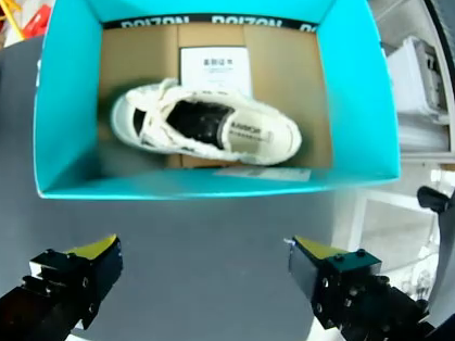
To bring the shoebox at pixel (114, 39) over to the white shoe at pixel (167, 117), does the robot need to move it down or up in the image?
down
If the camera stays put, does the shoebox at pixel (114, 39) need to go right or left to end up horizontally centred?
right
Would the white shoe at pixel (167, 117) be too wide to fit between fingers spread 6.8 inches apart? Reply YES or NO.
NO
